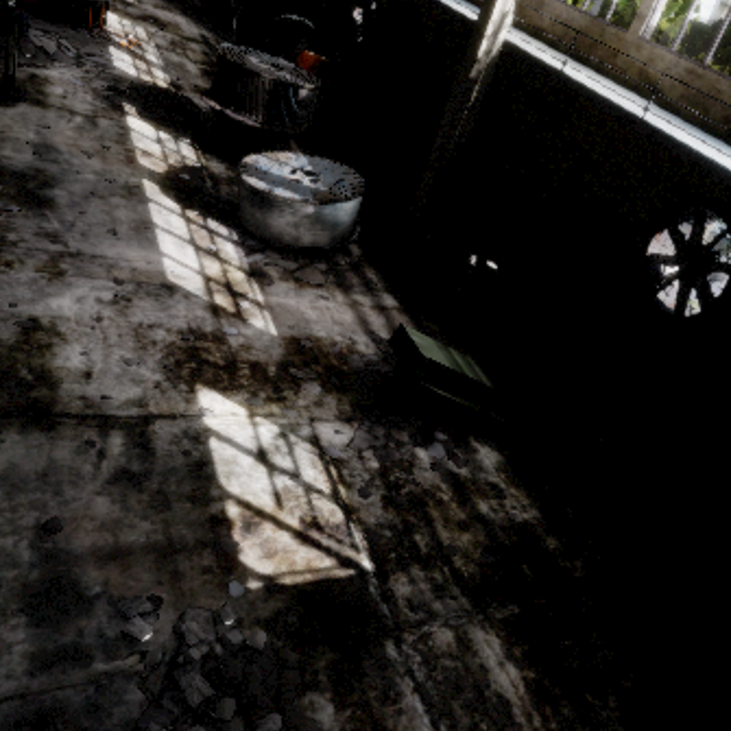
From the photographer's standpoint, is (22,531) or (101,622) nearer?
(101,622)

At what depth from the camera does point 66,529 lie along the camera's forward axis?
627 centimetres

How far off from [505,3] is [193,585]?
11218 mm

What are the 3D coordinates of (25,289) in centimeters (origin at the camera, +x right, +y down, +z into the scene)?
(-385, -90, 896)

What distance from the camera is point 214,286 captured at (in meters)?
10.3

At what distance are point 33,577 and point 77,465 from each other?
1.26 meters

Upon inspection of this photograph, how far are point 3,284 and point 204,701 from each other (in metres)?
5.75

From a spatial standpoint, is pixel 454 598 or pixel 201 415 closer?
pixel 454 598

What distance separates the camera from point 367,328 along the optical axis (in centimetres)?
1057

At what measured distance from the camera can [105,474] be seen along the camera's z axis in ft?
22.6

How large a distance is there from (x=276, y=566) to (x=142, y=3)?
913 inches

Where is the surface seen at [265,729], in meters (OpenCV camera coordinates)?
(-0.66, 2.58, 5.18)

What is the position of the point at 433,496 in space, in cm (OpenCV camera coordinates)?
(82, 146, 781)

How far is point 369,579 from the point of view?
6.60m

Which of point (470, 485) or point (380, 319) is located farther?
point (380, 319)

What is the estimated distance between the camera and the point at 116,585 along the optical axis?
5.94 meters

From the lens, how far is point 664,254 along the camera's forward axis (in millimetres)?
12696

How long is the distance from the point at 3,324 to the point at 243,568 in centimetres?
405

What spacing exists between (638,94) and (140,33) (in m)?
14.3

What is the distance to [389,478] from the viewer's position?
7.86 metres

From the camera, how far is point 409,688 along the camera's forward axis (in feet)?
18.9

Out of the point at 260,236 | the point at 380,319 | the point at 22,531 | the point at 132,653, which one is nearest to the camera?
the point at 132,653

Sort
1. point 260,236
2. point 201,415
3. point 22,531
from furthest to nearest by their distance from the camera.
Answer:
1. point 260,236
2. point 201,415
3. point 22,531
